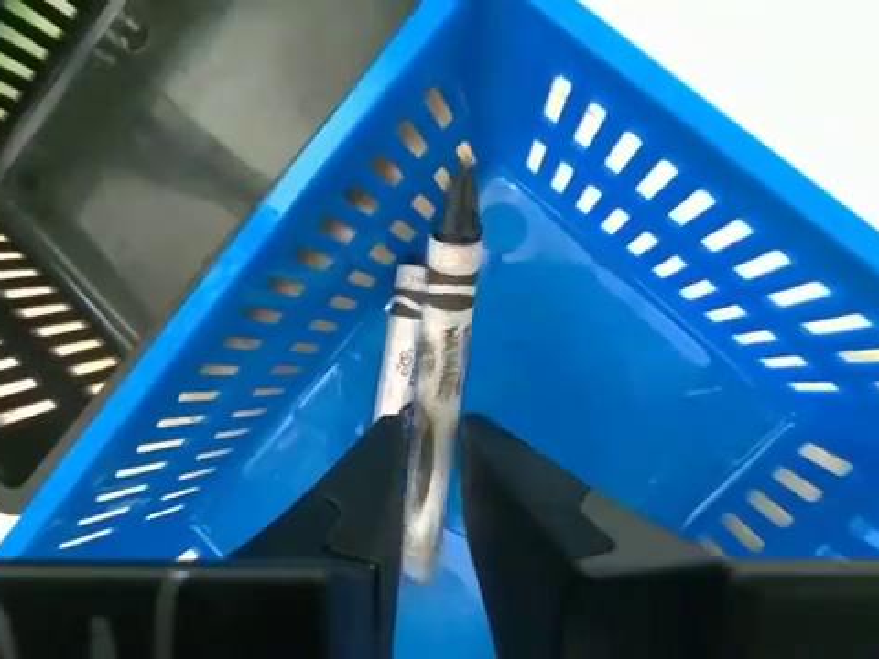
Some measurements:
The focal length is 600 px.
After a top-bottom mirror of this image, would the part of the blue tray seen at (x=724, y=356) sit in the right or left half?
right

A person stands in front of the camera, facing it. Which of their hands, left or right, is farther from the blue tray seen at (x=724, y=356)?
right

